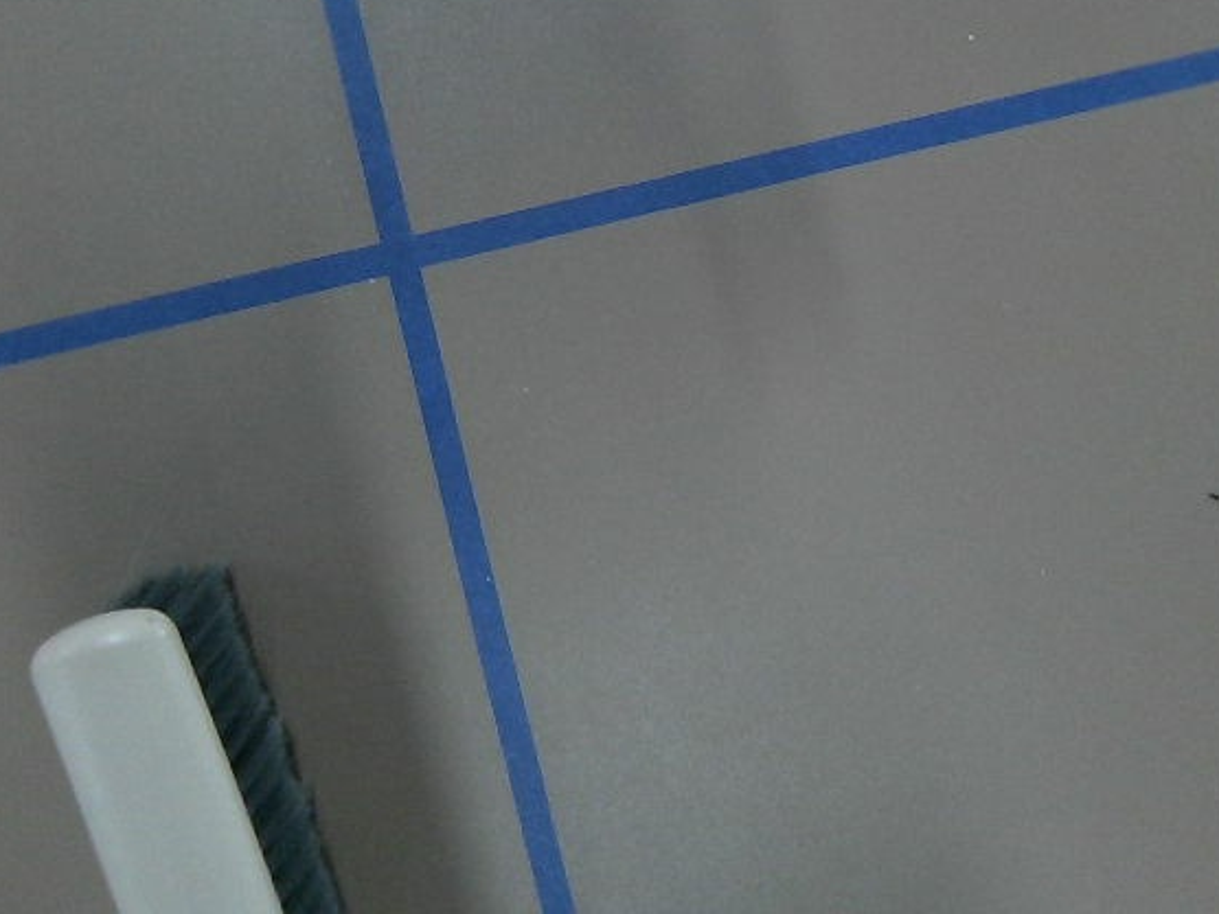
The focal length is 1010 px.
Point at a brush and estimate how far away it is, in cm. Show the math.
Position in the image: (172, 739)
Opposite edges: (80, 805), (284, 732)
Size in the image = √((284 - 80)² + (805 - 732)²) = 217 px
True size ≈ 6.1 cm
Distance from the camera = focal length · true size / size in the image = 1010 · 6.1 / 217 = 28.4 cm
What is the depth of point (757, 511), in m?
0.316
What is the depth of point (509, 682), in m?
0.314
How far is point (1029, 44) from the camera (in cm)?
31.5
